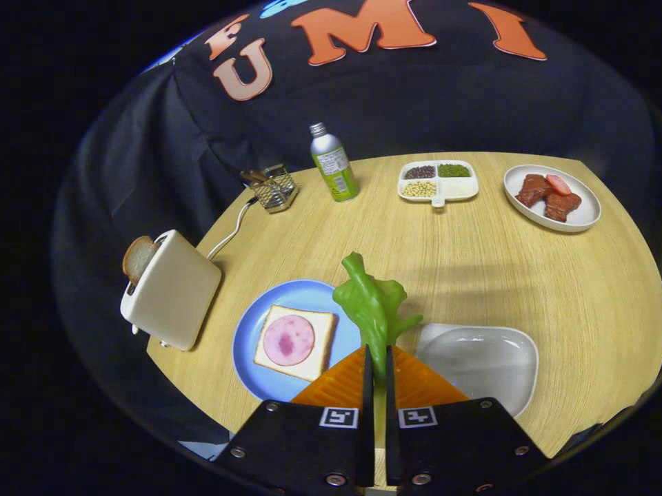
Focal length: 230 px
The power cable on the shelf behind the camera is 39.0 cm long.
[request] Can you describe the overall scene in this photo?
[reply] A gripper is working over a light wooden table set with food and kitchen items, including plates, a toaster and a bottle. Dark fabric hangs behind the table, with large orange letters on it.
[request] Of the white tray seen at (x=484, y=358) and the blue plate seen at (x=256, y=327), which has the smaller depth?
[reply] Of the two, the white tray seen at (x=484, y=358) and the blue plate seen at (x=256, y=327), the one nearest the camera is the white tray.
[request] For this image, determine the depth of the round wooden table seen at (x=484, y=275). A rough figure will do.
[reply] The round wooden table seen at (x=484, y=275) sits 25 cm from the camera.
[request] Out of the point seen at (x=370, y=300) and the green-labelled bottle seen at (x=333, y=164), which one is the farther away?
[reply] Seen from the camera, of the point seen at (x=370, y=300) and the green-labelled bottle seen at (x=333, y=164) the further one is the green-labelled bottle.
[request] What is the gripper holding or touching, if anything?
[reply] A green lettuce-like leaf
[request] In this picture, how far from the camera is the spot at (x=263, y=158)? A rough figure will do.
[reply] In this image, the depth of the spot at (x=263, y=158) is roughly 99 cm.
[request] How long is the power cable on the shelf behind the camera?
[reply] The power cable is 39.0 cm long.
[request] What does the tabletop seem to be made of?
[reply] It seems to be made of light-coloured wood.
